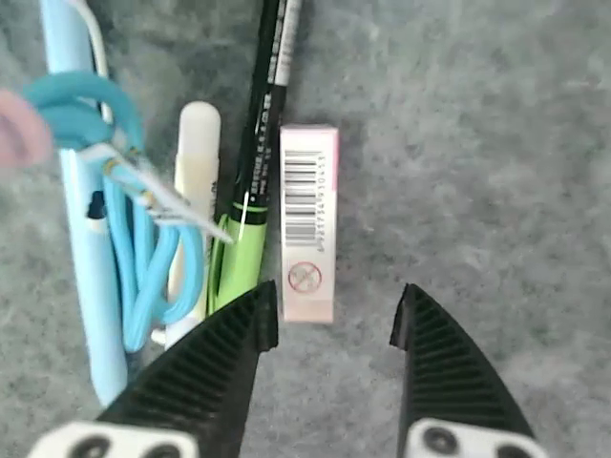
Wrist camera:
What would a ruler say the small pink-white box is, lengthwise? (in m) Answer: 0.059 m, roughly.
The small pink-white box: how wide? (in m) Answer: Best guess: 0.016 m.
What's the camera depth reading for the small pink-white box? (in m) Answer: Estimated at 0.126 m.
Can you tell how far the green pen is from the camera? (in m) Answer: I'd say 0.125 m.
